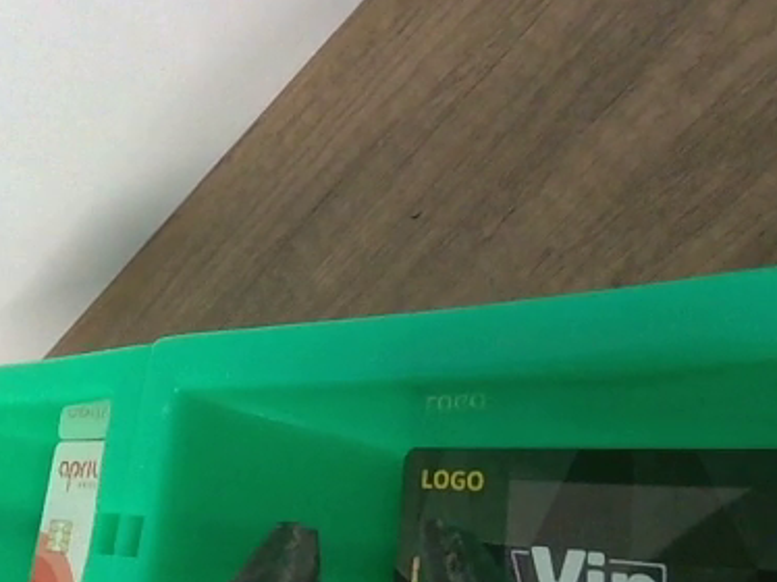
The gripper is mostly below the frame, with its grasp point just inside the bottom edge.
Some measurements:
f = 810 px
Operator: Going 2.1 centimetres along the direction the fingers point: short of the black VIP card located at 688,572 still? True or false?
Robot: true
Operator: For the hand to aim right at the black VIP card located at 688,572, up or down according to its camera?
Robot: down
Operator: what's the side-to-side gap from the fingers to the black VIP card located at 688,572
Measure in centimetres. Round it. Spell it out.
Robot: five centimetres right
